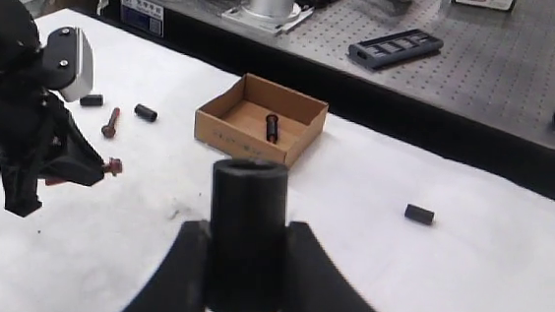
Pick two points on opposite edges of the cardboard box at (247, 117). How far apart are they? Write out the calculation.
True span ≈ 16.6 cm
Edges: (208, 102), (311, 142)
Span in pixels = sqrt((311 - 208)^2 + (142 - 102)^2) = 110 px
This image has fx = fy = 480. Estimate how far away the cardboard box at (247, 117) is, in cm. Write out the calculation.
Distance = focal length * true span / span in pixels = 480 * 16.6 / 110 = 72.4 cm
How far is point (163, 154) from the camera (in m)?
0.685
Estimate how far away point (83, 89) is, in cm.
37.6
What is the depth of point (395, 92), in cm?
79.0
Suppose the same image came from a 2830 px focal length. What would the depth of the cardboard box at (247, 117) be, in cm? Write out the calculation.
Distance = focal length * true span / span in pixels = 2830 * 16.6 / 110 = 427.1 cm
